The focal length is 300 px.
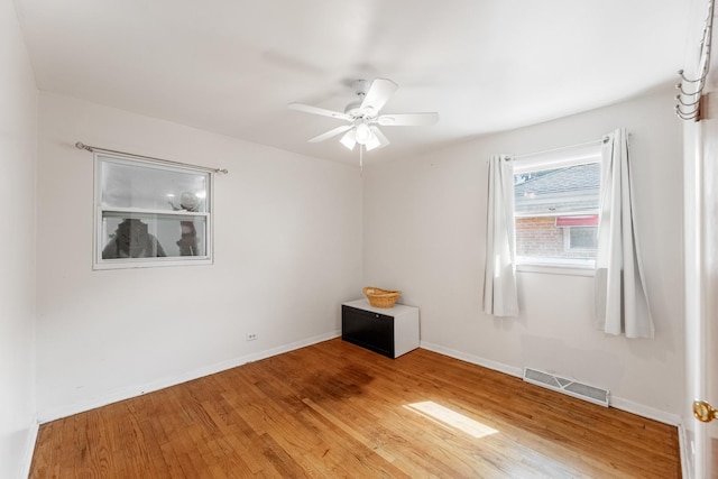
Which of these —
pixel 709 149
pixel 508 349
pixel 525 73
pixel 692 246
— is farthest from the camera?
pixel 508 349

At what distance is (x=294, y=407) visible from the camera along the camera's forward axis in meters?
2.46

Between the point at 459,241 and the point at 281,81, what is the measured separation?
2.43 m

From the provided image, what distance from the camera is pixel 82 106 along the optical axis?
7.89ft

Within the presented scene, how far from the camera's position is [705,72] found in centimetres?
99

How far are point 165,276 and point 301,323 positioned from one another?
5.46 feet

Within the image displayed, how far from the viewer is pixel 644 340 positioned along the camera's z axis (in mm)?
2316

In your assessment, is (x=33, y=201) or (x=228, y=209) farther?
(x=228, y=209)

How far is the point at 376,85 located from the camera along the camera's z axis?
5.56 feet

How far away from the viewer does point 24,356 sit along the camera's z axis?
1.84m

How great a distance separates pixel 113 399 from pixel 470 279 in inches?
138

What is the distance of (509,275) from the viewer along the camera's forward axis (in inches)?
117

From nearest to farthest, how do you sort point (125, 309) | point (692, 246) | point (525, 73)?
point (692, 246) < point (525, 73) < point (125, 309)

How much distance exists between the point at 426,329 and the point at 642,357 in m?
1.98

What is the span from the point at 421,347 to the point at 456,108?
9.10 ft

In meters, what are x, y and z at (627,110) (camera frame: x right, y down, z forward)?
(2.13, -1.02, 2.39)

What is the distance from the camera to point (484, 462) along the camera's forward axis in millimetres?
1853

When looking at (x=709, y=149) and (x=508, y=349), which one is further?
(x=508, y=349)

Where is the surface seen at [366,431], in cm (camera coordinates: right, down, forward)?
(5, 137, 216)

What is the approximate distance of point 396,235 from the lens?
13.5 ft

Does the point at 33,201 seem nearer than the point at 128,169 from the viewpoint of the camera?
Yes

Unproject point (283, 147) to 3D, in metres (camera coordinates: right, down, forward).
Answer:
(-0.90, -1.10, 3.60)

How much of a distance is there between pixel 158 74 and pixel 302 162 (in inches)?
77.3
